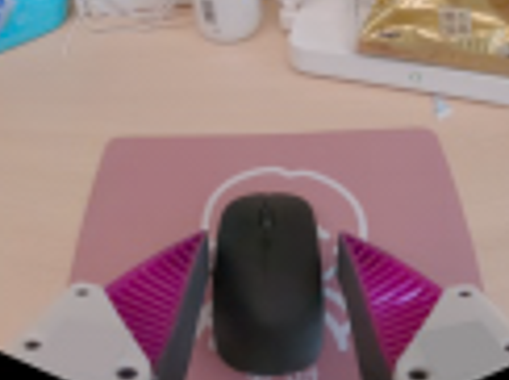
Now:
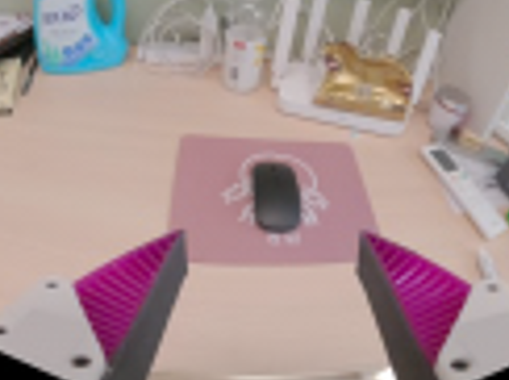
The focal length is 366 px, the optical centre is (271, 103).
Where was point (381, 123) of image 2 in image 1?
[488, 82]
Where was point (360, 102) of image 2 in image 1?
[450, 43]
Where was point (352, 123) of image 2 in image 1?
[436, 84]
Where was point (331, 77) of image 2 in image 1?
out of view
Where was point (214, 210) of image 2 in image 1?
hidden
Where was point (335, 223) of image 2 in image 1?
hidden
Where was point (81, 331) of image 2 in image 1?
on the gripper
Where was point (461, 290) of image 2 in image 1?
on the gripper
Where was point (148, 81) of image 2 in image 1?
[86, 45]
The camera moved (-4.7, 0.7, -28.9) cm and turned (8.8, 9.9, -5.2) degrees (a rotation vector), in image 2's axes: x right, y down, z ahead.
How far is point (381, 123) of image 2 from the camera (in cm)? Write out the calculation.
Match in image 1: (488, 82)
Lens distortion: too large to triangulate
Depth ≈ 58.7 cm
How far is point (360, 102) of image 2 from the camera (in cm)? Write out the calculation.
Match in image 1: (450, 43)
Lens distortion: too large to triangulate
Depth ≈ 57.3 cm
